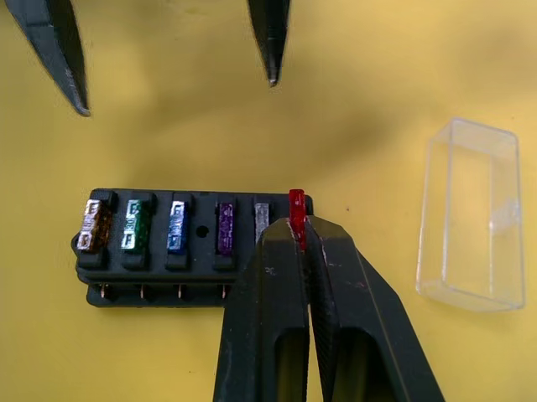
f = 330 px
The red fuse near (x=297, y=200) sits 4.1 in from the camera.
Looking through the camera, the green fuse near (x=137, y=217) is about 4.8 in away.
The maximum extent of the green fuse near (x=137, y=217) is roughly 0.8 in.
